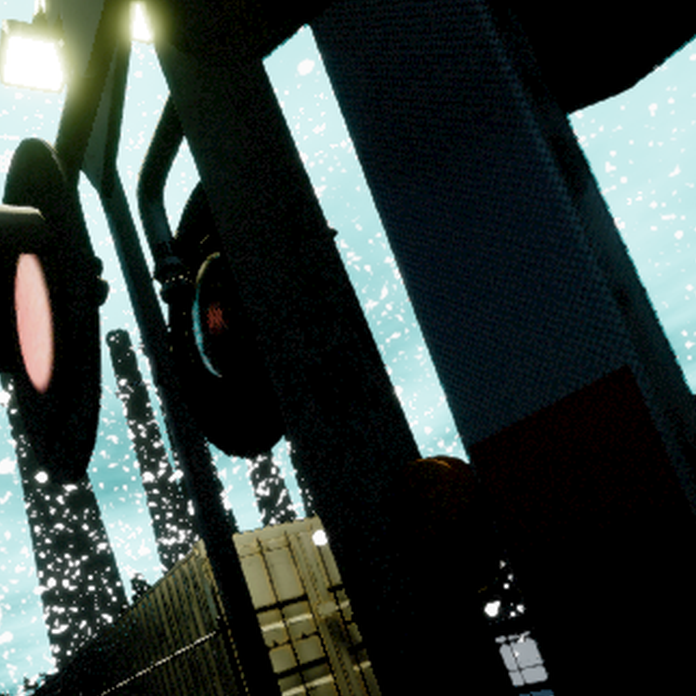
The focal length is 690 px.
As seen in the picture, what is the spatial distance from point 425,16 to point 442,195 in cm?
21

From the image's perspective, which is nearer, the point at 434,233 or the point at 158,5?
the point at 434,233

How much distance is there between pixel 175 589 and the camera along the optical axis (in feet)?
26.0

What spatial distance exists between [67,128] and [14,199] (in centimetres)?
21

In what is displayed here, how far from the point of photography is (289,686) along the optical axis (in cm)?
684

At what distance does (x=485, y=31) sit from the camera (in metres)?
0.83

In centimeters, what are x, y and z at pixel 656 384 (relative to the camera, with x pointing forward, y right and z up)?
(67, 29, -4)

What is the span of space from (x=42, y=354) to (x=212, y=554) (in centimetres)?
401

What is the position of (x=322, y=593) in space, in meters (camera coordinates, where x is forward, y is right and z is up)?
(7.60, -0.31, -2.85)

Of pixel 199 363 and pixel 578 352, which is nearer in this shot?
pixel 578 352

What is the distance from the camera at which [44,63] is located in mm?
8263

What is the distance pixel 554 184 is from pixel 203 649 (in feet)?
25.2

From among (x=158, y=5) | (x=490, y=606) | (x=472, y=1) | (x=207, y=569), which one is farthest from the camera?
(x=207, y=569)

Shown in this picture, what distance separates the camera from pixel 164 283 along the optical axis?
1795 millimetres

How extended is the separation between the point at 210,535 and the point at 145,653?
500cm

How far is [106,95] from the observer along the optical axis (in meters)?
2.09

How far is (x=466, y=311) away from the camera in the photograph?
33.4 inches

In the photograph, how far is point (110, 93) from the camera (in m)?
2.06

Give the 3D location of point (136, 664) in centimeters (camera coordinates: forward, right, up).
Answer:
(925, -309, -462)

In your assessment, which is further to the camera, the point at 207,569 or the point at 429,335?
the point at 207,569

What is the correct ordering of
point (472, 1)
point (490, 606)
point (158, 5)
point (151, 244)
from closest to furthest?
point (472, 1)
point (158, 5)
point (151, 244)
point (490, 606)

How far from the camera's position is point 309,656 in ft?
23.3

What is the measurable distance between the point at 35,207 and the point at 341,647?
6927 mm
